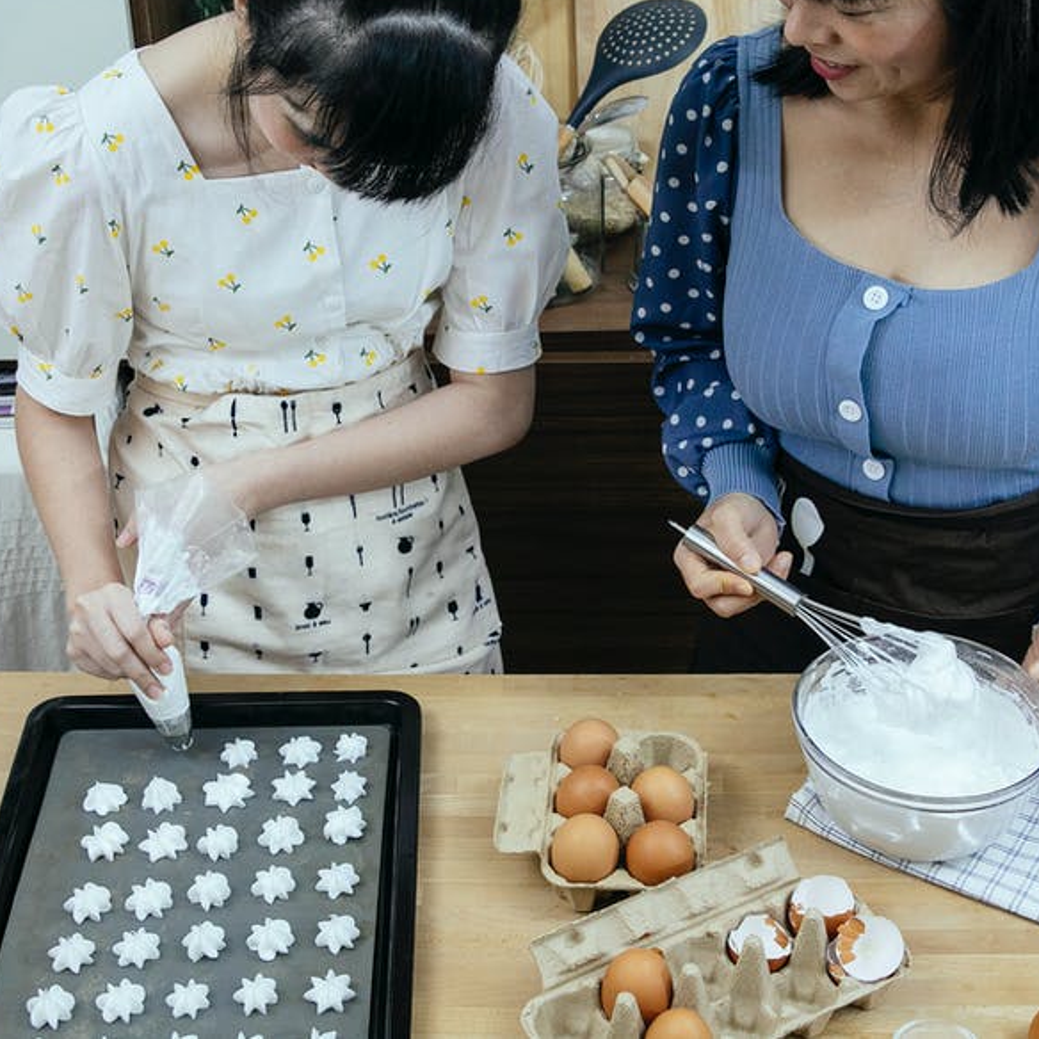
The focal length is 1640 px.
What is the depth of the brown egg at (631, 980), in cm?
118.7
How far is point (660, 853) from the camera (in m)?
1.295
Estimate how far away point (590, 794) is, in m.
1.346
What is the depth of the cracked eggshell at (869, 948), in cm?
123.1
